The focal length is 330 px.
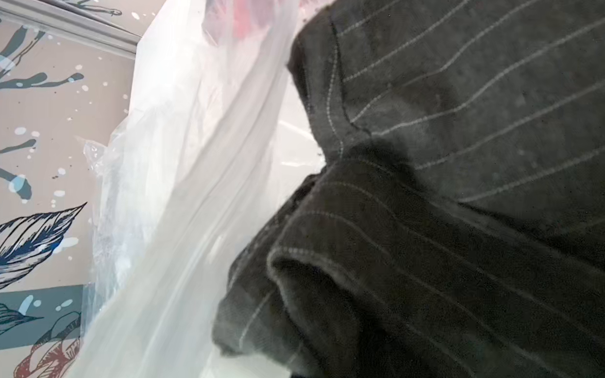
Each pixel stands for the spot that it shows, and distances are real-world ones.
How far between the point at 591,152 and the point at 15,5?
0.82 m

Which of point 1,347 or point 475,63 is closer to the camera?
point 475,63

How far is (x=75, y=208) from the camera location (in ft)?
2.13

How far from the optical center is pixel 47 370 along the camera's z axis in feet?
2.04

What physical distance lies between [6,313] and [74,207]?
0.579 ft

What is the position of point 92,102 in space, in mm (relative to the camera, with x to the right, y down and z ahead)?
(-410, -163, 668)

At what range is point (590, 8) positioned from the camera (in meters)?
0.06

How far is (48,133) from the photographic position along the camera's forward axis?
24.74 inches

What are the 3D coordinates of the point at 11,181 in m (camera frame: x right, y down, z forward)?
(-0.492, -0.015, 0.599)

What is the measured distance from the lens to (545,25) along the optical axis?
67 millimetres

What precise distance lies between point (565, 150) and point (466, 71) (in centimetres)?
2.8

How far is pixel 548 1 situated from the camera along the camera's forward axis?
67 mm

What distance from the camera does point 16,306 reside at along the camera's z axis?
23.63 inches

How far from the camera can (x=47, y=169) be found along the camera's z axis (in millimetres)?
627

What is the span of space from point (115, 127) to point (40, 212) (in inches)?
7.40

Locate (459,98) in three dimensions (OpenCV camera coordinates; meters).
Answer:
(0.041, -0.022, 0.080)

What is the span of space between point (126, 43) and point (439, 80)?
77.1 cm

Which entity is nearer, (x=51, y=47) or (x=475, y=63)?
(x=475, y=63)

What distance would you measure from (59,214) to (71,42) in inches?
12.09

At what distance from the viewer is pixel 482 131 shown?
7.7 centimetres
